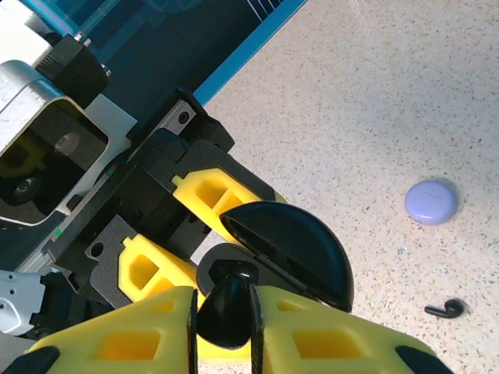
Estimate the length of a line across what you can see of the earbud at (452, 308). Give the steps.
Physical span: about 2.9 cm
Edge pixels: (432, 314), (464, 305)
Span in the image = sqrt((464 - 432)^2 + (314 - 305)^2) = 33 px
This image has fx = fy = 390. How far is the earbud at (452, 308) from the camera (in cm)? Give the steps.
Distance = focal length * physical span / span in the image = 390 * 2.9 / 33 = 34.3 cm
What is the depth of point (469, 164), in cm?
42.2
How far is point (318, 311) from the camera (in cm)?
7.4
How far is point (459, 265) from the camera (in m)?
0.377
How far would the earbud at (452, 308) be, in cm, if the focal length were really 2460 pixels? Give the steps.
Distance = focal length * physical span / span in the image = 2460 * 2.9 / 33 = 216.2 cm
